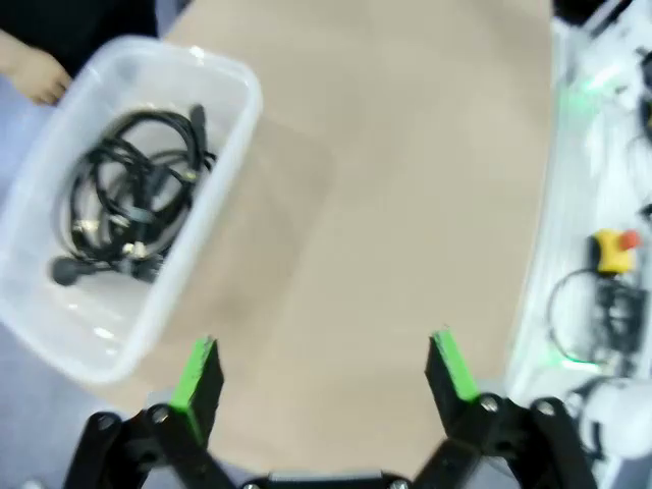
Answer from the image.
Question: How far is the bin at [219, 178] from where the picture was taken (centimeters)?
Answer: 30.9cm

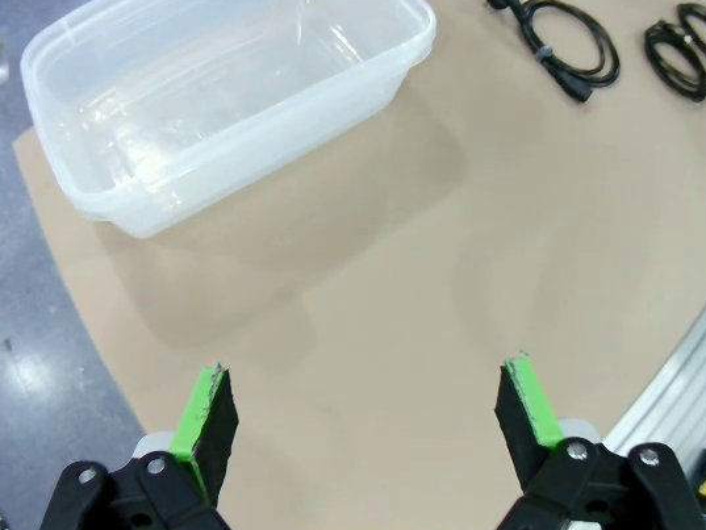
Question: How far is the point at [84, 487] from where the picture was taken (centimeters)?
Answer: 8.2cm

